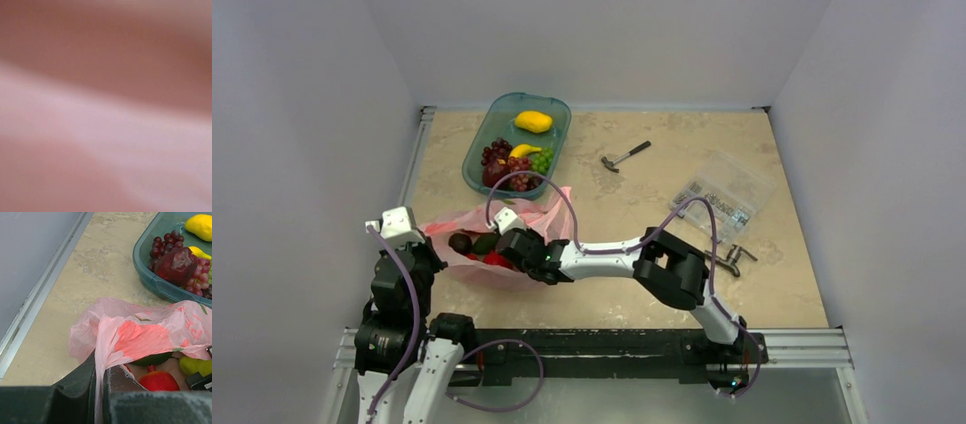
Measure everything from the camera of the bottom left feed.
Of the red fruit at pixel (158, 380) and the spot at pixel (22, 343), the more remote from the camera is the spot at pixel (22, 343).
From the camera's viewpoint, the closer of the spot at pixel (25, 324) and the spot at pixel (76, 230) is the spot at pixel (25, 324).
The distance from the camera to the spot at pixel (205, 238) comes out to 52.6 cm.
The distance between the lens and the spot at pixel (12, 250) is 39.8 cm.
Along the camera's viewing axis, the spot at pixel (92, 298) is 45.1 cm out.
